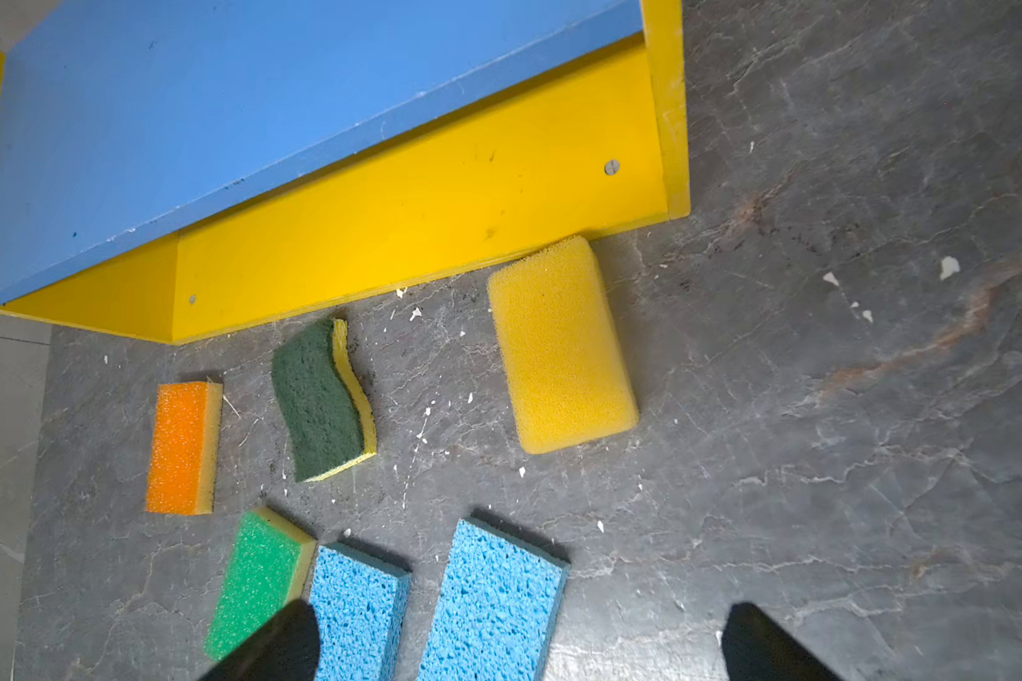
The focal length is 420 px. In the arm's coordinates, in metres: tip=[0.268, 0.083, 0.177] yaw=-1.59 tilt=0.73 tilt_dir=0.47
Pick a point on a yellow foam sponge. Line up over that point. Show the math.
Yellow foam sponge: pixel (561, 346)
Going straight down, the gripper lands at: (641, 520)
Offset right in the image: about -0.041 m
Offset up in the image: about 0.095 m
Image right, in the arm's axes = (cos(yaw), sin(yaw)) = (cos(-1.59), sin(-1.59)) = (-0.019, -1.000)
Image up, in the arm's axes = (-sin(yaw), cos(yaw)) = (1.000, -0.019)
Move = offset right * image right + offset up * image up = -0.041 * (-0.019, -1.000) + 0.095 * (1.000, -0.019) = (0.096, 0.039) m
Target = tip + move = (0.268, 0.083) + (0.096, 0.039) = (0.364, 0.122) m
Length of the move = sqrt(0.096^2 + 0.039^2) = 0.104 m
Lined up before the move (within 0.02 m)? 0.104 >= 0.02, so no
